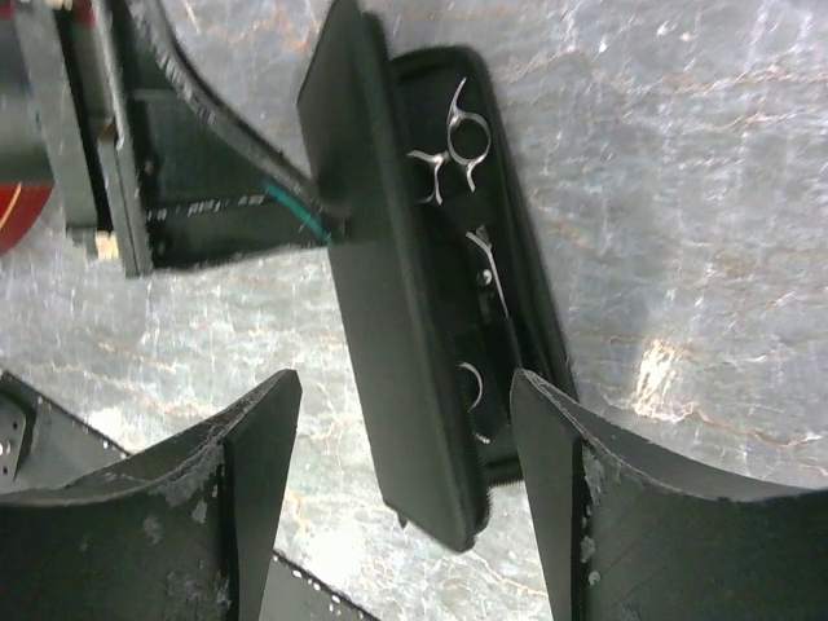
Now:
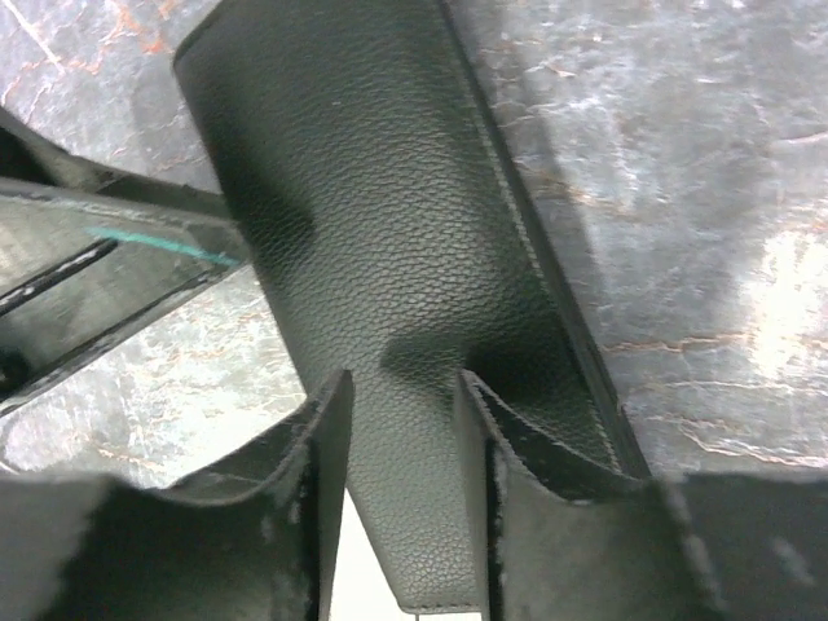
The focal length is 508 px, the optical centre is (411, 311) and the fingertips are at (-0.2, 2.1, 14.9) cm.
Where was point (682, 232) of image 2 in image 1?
[627, 274]
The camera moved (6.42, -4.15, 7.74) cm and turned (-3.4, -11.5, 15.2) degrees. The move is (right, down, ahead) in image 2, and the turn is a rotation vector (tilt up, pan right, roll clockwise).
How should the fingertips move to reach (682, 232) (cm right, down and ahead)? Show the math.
Match in image 1: (627, 274)
Lens distortion: small
Without the rotation = (627, 274) rotated by (3.4, 11.5, -15.2) degrees = (738, 161)
Disparity in y = 161 − 232 = -71 px
Pixels from centre = 161 − 311 = -150 px
Depth = (focal length × move down − pixels from centre × move ahead) ÷ disparity = (508 × (-4.15) − (-150) × 7.74) ÷ (-71) = (-2108.2 − (-1161)) ÷ (-71) = -947.2 ÷ (-71) = 13.3 cm
Right of the camera = (x − centre x) × depth ÷ focal length = (682 − 411) × 13.3 ÷ 508 = 7.1 cm
Down from the camera = (y − centre y) × depth ÷ focal length = (232 − 311) × 13.3 ÷ 508 = -2.1 cm
Offset = (right, down, depth) − fingertips = (7.1, -2.1, 13.3) − (-0.2, 2.1, 14.9) = (7.3, -4.2, -1.6) cm
Between the fingers? no
